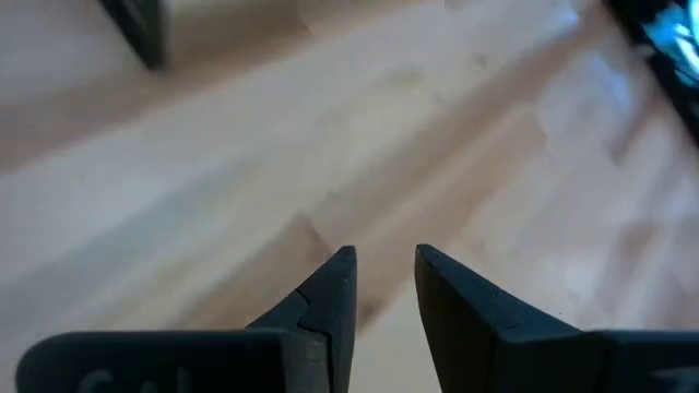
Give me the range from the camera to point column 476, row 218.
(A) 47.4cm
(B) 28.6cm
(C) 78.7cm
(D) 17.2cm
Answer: B
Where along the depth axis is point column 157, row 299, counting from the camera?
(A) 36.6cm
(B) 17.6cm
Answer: B
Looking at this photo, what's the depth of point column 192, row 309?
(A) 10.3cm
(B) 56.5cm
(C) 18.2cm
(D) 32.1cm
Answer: C
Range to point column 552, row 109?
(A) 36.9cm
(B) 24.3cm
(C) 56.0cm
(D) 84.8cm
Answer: A
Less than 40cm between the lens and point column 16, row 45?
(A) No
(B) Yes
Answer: B
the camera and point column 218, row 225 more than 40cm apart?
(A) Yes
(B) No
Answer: B
